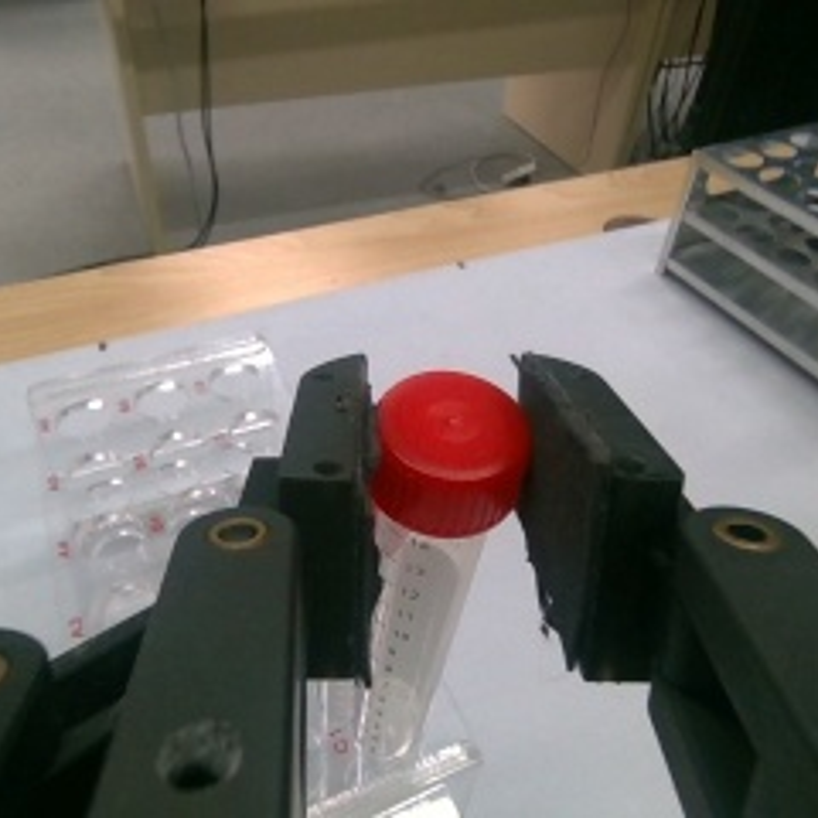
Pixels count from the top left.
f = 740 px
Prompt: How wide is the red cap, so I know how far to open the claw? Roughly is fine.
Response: 2cm

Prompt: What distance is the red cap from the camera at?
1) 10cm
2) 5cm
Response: 1)

